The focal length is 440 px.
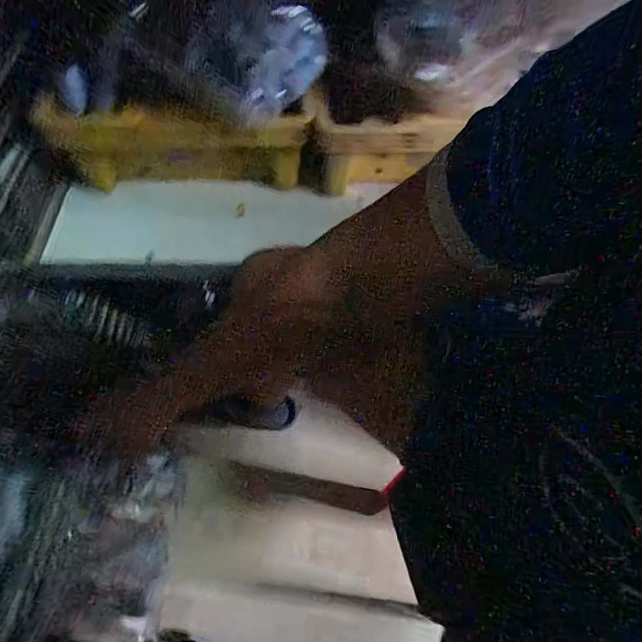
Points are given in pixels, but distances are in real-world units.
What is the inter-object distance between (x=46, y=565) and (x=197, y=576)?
0.777 feet

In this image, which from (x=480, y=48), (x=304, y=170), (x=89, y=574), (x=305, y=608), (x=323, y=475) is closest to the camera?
(x=480, y=48)

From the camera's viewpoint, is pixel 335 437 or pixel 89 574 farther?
pixel 335 437

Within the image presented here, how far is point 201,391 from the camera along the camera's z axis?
0.860 meters

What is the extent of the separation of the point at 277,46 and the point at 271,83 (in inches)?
1.79

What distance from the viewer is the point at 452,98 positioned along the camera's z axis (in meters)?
0.525

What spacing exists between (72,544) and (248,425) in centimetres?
34.8

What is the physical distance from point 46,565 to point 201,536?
0.778ft

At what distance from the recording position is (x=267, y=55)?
0.501 metres

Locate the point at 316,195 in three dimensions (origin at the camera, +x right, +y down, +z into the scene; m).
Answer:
(-0.006, -0.191, 0.667)

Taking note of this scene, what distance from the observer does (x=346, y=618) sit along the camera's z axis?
0.771 m

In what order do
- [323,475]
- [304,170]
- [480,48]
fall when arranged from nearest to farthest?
[480,48] < [304,170] < [323,475]

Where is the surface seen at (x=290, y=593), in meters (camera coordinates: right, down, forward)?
(-0.054, 0.487, 0.784)

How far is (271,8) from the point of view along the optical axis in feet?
1.712

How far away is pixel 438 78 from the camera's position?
55.4cm

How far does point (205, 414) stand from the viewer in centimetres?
87.0

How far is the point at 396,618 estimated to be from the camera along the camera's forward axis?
0.763m

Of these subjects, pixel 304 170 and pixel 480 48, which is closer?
pixel 480 48

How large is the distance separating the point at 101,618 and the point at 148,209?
2.125 ft

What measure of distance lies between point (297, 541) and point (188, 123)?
70.5cm

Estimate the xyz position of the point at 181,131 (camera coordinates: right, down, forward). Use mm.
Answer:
(-186, -252, 585)

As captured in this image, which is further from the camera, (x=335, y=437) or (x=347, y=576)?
(x=335, y=437)

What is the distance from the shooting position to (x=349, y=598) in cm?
78.4
